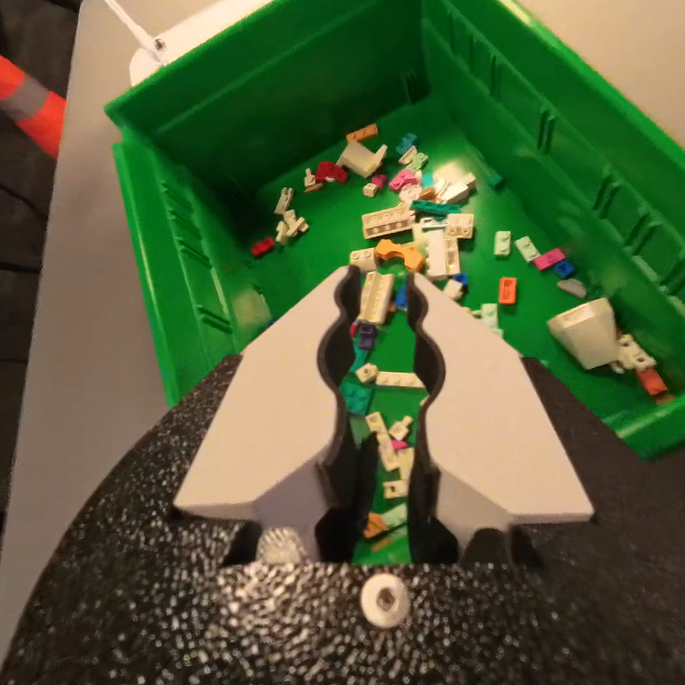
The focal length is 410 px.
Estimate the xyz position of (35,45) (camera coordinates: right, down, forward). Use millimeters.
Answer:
(-1474, -1451, 2043)

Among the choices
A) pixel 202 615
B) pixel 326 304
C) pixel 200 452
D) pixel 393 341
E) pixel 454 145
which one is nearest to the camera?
pixel 202 615

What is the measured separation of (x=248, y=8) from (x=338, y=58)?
8.48 inches

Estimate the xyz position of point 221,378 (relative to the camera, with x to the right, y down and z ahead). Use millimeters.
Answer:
(-25, 7, 92)

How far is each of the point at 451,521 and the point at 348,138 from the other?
0.30 metres

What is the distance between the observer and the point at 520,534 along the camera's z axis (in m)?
0.06

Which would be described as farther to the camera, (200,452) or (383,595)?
(200,452)

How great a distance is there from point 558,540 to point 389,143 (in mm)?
297

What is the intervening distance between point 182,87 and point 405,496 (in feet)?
0.89

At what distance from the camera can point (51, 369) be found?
13.64 inches

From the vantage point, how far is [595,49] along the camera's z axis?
10.31 inches

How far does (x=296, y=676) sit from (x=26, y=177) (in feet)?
7.50

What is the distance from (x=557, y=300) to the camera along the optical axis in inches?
8.83

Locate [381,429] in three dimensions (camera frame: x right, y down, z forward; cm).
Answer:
(2.4, 4.9, 23.5)

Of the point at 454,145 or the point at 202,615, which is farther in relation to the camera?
the point at 454,145

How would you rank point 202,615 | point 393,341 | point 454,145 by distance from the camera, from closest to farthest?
point 202,615 → point 393,341 → point 454,145

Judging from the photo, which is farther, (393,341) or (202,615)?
(393,341)

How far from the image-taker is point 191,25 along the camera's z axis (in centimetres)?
41.3

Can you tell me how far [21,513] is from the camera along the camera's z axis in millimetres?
316

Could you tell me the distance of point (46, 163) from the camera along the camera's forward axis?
69.72 inches

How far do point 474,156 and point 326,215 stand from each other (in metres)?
0.11

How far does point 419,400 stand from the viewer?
0.773 ft

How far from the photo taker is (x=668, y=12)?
25.0 centimetres
